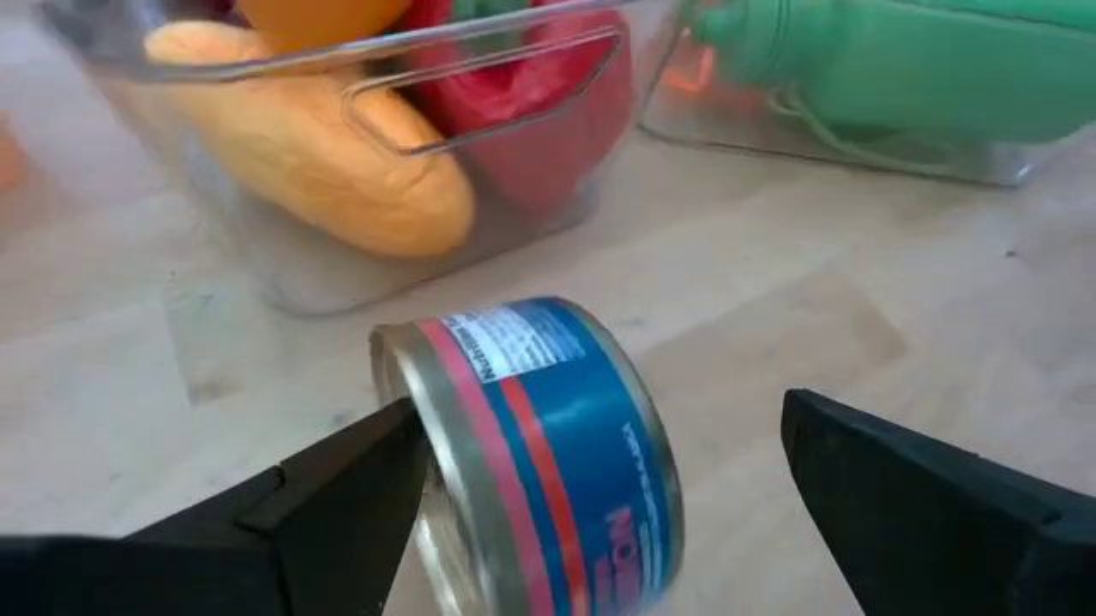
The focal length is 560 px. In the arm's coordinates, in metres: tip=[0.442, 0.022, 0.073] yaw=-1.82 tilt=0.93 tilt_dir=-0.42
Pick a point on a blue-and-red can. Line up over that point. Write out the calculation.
Blue-and-red can: pixel (528, 449)
Where the gripper would land: (604, 410)
Error right in the picture ≈ -0.016 m
Error up in the picture ≈ -0.011 m
Picture right, in the arm's axes = (cos(yaw), sin(yaw)) = (cos(-1.82), sin(-1.82)) = (-0.247, -0.969)
Picture up, in the arm's axes = (-sin(yaw), cos(yaw)) = (0.969, -0.247)
Move = error right × picture right + error up × picture up = -0.016 × (-0.247, -0.969) + (-0.011) × (0.969, -0.247) = (-0.007, 0.018) m
Goal = tip + move = (0.442, 0.022) + (-0.007, 0.018) = (0.435, 0.040) m
Distance to move = √((-0.007)² + 0.018²) = 0.019 m
Lined up already (within 0.02 m)? 0.019 < 0.02, so yes
